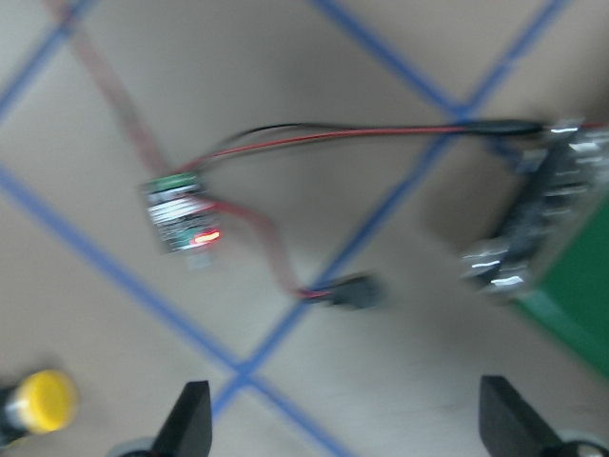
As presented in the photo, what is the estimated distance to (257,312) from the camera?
309mm

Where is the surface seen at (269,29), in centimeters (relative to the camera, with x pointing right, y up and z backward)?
(-2.5, 13.6, -30.1)

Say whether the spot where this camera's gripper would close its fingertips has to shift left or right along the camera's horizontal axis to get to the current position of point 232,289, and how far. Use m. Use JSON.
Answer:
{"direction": "left", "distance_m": 0.064}

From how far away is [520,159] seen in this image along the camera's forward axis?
1.004ft

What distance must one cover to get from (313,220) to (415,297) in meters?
0.090

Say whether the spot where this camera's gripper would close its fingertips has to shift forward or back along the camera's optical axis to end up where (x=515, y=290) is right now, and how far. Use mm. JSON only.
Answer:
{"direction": "forward", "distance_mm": 77}

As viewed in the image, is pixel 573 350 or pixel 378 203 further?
pixel 378 203

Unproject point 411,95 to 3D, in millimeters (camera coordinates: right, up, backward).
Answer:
(72, 93, -304)

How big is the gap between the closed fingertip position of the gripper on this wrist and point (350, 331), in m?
0.152

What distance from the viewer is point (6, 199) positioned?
0.304 meters

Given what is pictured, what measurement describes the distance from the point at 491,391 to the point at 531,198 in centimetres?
15.0

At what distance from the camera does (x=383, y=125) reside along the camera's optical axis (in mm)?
305

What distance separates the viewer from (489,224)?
307mm

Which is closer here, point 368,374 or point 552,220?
point 552,220

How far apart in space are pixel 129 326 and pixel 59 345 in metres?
0.052

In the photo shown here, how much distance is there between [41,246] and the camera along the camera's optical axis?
30.6cm

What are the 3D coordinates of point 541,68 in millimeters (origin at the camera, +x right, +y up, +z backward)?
(162, 112, -304)

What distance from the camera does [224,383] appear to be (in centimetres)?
31.1

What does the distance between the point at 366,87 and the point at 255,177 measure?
0.099m

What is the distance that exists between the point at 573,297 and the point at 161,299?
0.836ft

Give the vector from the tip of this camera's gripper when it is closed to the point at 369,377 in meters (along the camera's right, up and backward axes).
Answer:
(0.032, -0.047, -0.152)

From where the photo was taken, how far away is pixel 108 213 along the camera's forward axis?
305mm

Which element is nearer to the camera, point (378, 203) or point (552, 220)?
point (552, 220)

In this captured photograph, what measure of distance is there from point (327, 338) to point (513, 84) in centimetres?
21.8

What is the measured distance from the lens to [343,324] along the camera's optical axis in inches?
12.21
